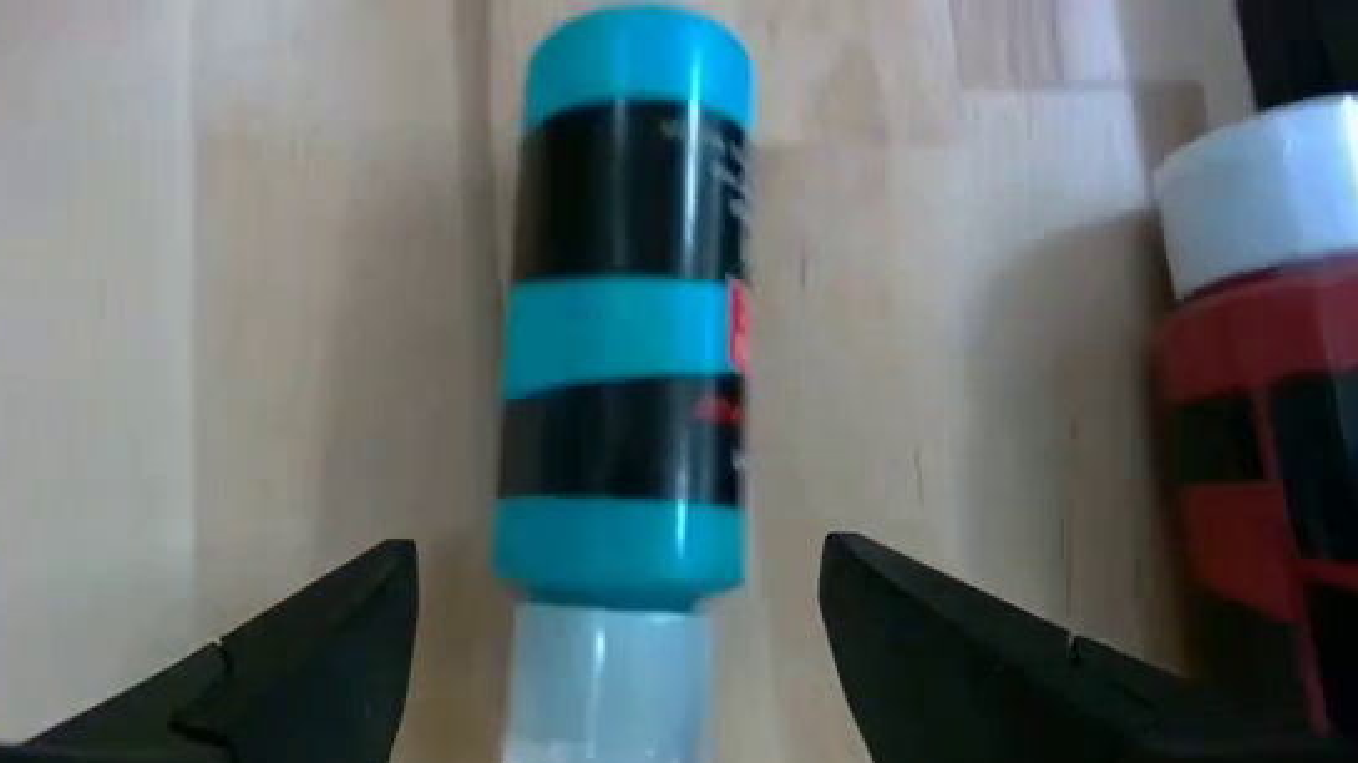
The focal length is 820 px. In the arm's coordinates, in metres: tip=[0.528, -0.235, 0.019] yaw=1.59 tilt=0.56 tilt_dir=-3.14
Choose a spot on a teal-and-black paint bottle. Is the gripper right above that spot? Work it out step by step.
Teal-and-black paint bottle: pixel (624, 375)
Where the gripper would land: (638, 586)
Error right in the picture ≈ -0.003 m
Error up in the picture ≈ 0.024 m
Picture right, in the arm's axes = (cos(yaw), sin(yaw)) = (cos(1.59), sin(1.59)) = (-0.019, 1.000)
Picture up, in the arm's axes = (-sin(yaw), cos(yaw)) = (-1.000, -0.019)
Move = error right × picture right + error up × picture up = -0.003 × (-0.019, 1.000) + 0.024 × (-1.000, -0.019) = (-0.024, -0.003) m
Target = tip + move = (0.528, -0.235) + (-0.024, -0.003) = (0.504, -0.238) m
Length of the move = √((-0.024)² + (-0.003)²) = 0.024 m
Lined up (within 0.02 m)? 0.024 ≥ 0.02, so no
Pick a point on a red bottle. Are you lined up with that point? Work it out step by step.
Red bottle: pixel (1262, 375)
Where the gripper would land: (638, 586)
Error right in the picture ≈ 0.087 m
Error up in the picture ≈ 0.028 m
Picture right, in the arm's axes = (cos(yaw), sin(yaw)) = (cos(1.59), sin(1.59)) = (-0.019, 1.000)
Picture up, in the arm's axes = (-sin(yaw), cos(yaw)) = (-1.000, -0.019)
Move = error right × picture right + error up × picture up = 0.087 × (-0.019, 1.000) + 0.028 × (-1.000, -0.019) = (-0.030, 0.086) m
Target = tip + move = (0.528, -0.235) + (-0.030, 0.086) = (0.498, -0.149) m
Length of the move = √((-0.030)² + 0.086²) = 0.091 m
Lined up (within 0.02 m)? 0.091 ≥ 0.02, so no
